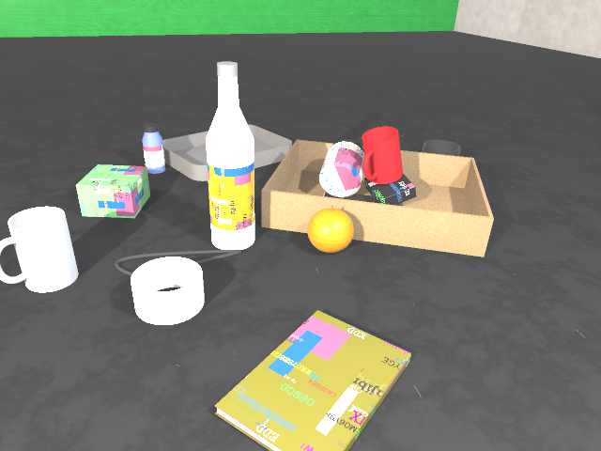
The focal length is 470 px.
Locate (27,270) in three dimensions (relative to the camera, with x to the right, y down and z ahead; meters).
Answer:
(-0.388, 0.063, 0.675)

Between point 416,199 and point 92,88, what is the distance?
1361mm

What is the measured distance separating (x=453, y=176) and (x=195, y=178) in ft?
1.90

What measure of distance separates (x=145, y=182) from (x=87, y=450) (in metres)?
0.58

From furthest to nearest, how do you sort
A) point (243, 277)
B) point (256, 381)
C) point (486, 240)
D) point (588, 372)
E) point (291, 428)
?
point (486, 240), point (243, 277), point (588, 372), point (256, 381), point (291, 428)

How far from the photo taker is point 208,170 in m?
0.76

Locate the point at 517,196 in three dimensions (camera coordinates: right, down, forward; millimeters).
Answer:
(483, -64, 1055)

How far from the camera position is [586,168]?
1.23 meters

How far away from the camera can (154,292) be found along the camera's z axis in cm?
62.3

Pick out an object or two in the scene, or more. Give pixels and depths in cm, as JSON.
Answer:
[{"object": "box", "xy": [114, 191], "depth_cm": 87.3}, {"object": "bottle", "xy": [230, 167], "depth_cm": 73.9}]

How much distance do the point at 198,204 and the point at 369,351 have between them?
513mm

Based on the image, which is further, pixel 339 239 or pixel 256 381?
pixel 339 239

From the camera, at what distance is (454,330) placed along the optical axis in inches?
25.68

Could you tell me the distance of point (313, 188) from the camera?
104.6cm

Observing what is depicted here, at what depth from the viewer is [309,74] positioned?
2168 millimetres

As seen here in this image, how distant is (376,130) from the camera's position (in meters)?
0.95

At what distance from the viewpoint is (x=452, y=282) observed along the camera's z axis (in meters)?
0.75

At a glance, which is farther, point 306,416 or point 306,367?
point 306,367
